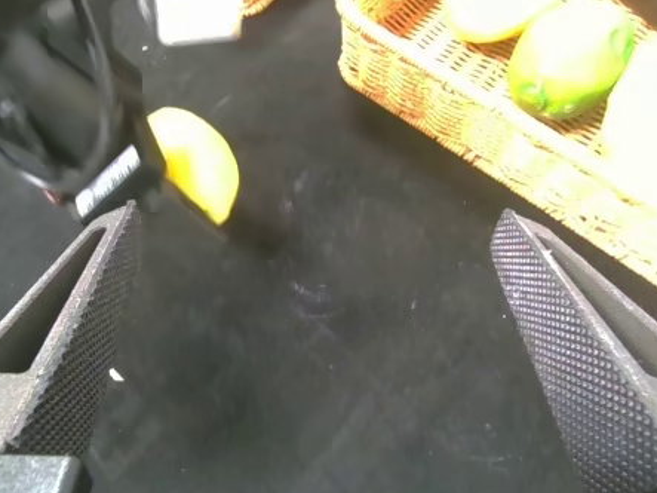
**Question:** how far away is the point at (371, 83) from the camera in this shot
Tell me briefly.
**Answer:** About 13.8 inches.

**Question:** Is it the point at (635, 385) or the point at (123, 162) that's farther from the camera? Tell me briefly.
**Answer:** My answer is the point at (123, 162).

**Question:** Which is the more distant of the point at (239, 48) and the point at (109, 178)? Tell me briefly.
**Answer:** Farther: the point at (239, 48)

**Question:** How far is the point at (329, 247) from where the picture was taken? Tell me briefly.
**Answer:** Roughly 12.9 inches from the viewpoint.

